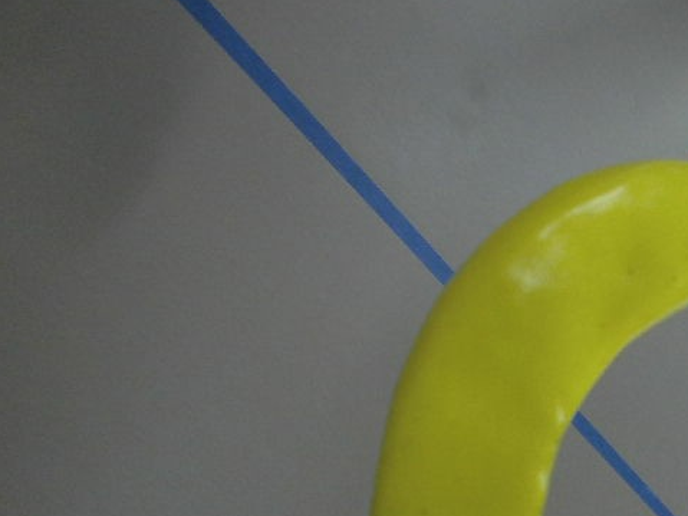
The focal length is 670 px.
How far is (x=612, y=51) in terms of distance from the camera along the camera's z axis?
1.312ft

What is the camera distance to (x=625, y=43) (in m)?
0.41

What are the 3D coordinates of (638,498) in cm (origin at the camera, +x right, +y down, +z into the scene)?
(20.5, 16.8, 45.2)

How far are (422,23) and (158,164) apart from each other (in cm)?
15.1

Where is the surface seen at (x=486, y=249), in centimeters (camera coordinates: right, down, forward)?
(3.1, -0.2, 14.3)

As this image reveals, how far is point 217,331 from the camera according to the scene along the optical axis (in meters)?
0.30

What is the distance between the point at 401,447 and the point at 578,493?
340 millimetres

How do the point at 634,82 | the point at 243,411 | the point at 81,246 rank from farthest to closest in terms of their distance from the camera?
the point at 634,82 > the point at 243,411 > the point at 81,246

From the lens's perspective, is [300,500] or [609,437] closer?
[300,500]

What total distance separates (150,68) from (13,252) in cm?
9.0

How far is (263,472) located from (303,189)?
0.442ft

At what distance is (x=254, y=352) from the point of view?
1.017ft

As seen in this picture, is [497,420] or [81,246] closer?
[497,420]

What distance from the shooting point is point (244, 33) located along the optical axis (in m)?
0.29

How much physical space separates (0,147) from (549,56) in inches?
11.14

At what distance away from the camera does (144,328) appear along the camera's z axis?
286 millimetres

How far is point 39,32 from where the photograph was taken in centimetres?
25.8

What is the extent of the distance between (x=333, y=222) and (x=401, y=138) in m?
0.06

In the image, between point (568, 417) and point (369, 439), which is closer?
point (568, 417)

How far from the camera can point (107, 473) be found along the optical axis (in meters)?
0.28

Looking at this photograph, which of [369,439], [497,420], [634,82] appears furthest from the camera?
[634,82]

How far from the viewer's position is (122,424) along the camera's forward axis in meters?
0.28

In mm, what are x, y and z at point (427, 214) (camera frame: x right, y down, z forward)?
(44, -23, 347)
